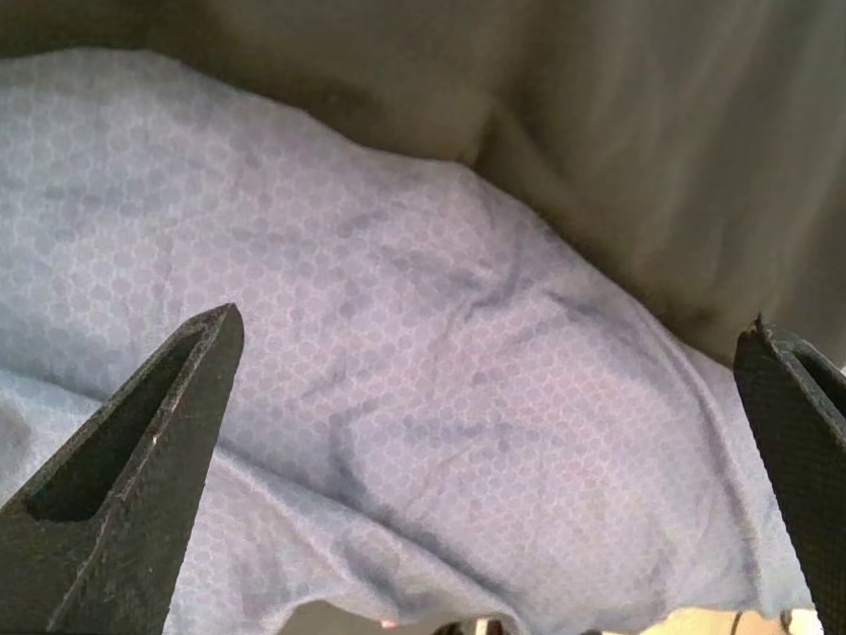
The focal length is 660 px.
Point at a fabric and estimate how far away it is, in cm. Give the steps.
Pixel: (488, 460)
Edges: (274, 632), (311, 120)
Span in the image = sqrt((311 - 274)**2 + (632 - 120)**2) = 513 px
Physical span ~ 21.1 cm
Distance from the camera = focal length * physical span / span in the image = 660 * 21.1 / 513 = 27.1 cm
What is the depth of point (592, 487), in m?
0.31
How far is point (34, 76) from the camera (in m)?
0.22
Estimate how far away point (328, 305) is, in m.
0.27
